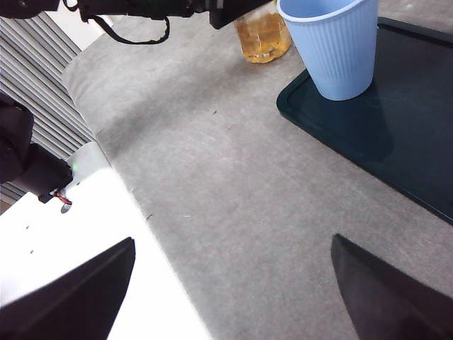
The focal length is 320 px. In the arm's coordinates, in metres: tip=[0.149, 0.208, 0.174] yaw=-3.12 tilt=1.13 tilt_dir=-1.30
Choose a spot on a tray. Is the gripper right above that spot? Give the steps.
Tray: pixel (396, 142)
Spot straight below the gripper: (329, 334)
Error right in the picture ≈ 0.088 m
Error up in the picture ≈ 0.143 m
Picture right, in the arm's axes = (cos(yaw), sin(yaw)) = (cos(-3.12), sin(-3.12)) = (-1.000, -0.022)
Picture up, in the arm's axes = (-sin(yaw), cos(yaw)) = (0.022, -1.000)
Move = error right × picture right + error up × picture up = 0.088 × (-1.000, -0.022) + 0.143 × (0.022, -1.000) = (-0.085, -0.145) m
Goal = tip + move = (0.149, 0.208) + (-0.085, -0.145) = (0.064, 0.063) m
Length of the move = √((-0.085)² + (-0.145)²) = 0.168 m
Lined up (within 0.02 m)? 0.168 ≥ 0.02, so no
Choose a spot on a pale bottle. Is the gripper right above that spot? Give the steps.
Pale bottle: pixel (263, 36)
Spot straight below the gripper: (329, 334)
Error right in the picture ≈ -0.003 m
Error up in the picture ≈ 0.304 m
Picture right, in the arm's axes = (cos(yaw), sin(yaw)) = (cos(-3.12), sin(-3.12)) = (-1.000, -0.022)
Picture up, in the arm's axes = (-sin(yaw), cos(yaw)) = (0.022, -1.000)
Move = error right × picture right + error up × picture up = -0.003 × (-1.000, -0.022) + 0.304 × (0.022, -1.000) = (0.010, -0.304) m
Goal = tip + move = (0.149, 0.208) + (0.010, -0.304) = (0.159, -0.096) m
Length of the move = √(0.010² + (-0.304)²) = 0.304 m
Lined up (within 0.02 m)? 0.304 ≥ 0.02, so no
